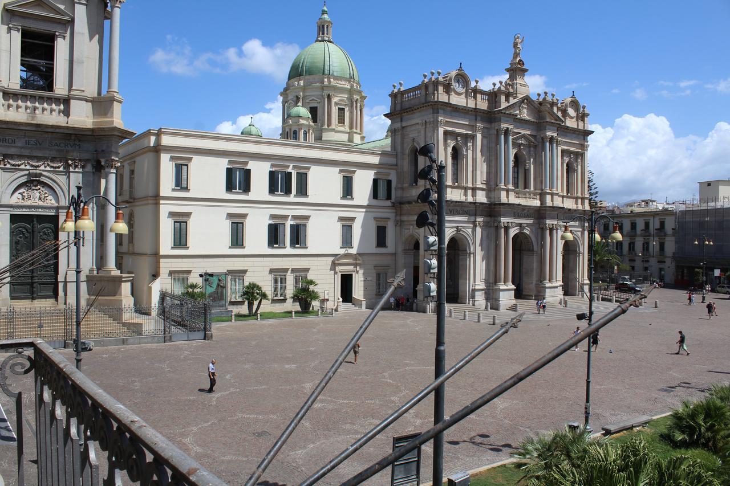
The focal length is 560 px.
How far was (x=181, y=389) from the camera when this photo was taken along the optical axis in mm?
19453

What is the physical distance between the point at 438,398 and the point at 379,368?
14.6 meters

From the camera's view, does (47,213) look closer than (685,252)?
Yes

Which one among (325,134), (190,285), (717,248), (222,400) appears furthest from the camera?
(717,248)

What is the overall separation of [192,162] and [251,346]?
15.5 m

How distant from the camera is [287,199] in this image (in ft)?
133

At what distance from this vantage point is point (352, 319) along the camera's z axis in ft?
123

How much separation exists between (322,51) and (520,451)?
55.5 meters

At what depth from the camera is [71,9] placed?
23.8 metres

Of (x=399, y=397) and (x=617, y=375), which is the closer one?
(x=399, y=397)

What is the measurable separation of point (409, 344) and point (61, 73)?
20.3 m

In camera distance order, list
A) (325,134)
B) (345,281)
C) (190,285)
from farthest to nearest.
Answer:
1. (325,134)
2. (345,281)
3. (190,285)

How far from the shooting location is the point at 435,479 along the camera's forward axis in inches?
367

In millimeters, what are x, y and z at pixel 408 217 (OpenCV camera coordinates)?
(3393, -2022, 44406)

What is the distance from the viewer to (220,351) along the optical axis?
26078mm

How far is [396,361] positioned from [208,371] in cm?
851

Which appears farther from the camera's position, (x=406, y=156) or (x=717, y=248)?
(x=717, y=248)

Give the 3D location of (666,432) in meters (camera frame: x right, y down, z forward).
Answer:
(7.88, 4.96, 14.71)

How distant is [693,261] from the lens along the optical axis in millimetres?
71875

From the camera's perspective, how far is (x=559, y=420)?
56.7 feet

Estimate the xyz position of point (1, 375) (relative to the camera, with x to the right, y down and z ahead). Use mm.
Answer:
(-2851, 1039, 4426)

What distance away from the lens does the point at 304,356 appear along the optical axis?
83.7ft

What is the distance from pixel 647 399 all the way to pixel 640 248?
65546 millimetres
